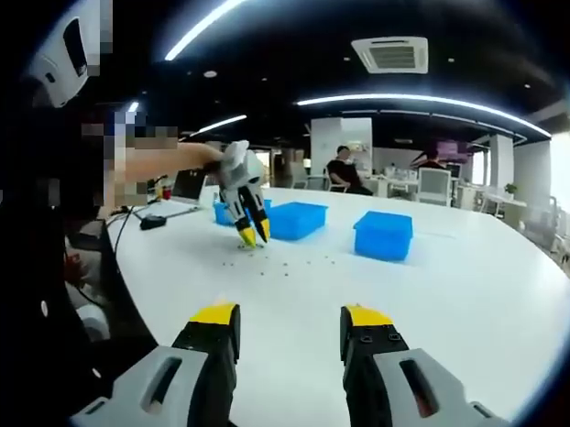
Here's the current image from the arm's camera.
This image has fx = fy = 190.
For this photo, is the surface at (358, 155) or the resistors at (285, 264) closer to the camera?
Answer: the resistors at (285, 264)
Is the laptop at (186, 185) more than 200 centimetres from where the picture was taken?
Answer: no
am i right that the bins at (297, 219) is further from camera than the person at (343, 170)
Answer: no
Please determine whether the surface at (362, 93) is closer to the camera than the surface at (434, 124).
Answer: yes
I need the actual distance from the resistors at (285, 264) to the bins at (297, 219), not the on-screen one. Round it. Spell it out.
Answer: thirteen centimetres
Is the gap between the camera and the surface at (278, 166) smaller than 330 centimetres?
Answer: no
